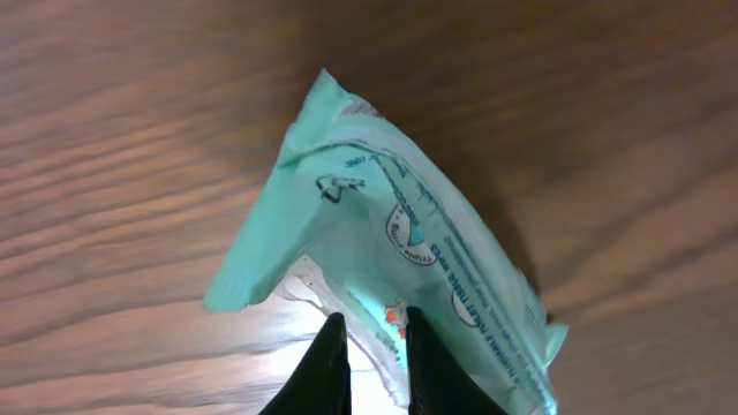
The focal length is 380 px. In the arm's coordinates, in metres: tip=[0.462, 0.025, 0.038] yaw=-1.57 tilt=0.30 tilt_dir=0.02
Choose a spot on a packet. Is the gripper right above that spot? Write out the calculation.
Packet: at (331, 217)
Going straight down, the gripper lands at: (366, 282)
Gap right in the picture ≈ -0.010 m
Gap up in the picture ≈ 0.029 m
Picture right, in the arm's axes = (cos(yaw), sin(yaw)) = (cos(-1.57), sin(-1.57)) = (0.001, -1.000)
Picture up, in the arm's axes = (-sin(yaw), cos(yaw)) = (1.000, 0.001)
Move = gap right · picture right + gap up · picture up = -0.010 · (0.001, -1.000) + 0.029 · (1.000, 0.001) = (0.029, 0.010) m
Target = tip + move = (0.462, 0.025) + (0.029, 0.010) = (0.491, 0.035) m
Length of the move = √(0.029² + 0.010²) = 0.031 m
Lined up (within 0.02 m)? 0.031 ≥ 0.02, so no
